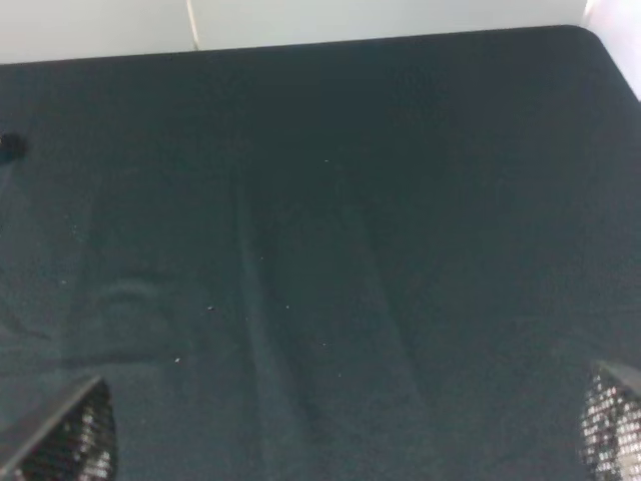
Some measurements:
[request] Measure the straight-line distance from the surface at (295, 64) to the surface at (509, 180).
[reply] 0.249 meters.
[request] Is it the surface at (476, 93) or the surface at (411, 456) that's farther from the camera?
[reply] The surface at (476, 93).
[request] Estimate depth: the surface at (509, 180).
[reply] 0.507 meters.
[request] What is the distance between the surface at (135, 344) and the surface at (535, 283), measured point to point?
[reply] 0.284 meters.
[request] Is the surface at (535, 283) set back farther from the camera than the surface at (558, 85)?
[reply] No.
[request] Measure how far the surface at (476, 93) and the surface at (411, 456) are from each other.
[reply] 0.357 meters.
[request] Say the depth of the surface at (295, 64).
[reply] 0.619 meters.
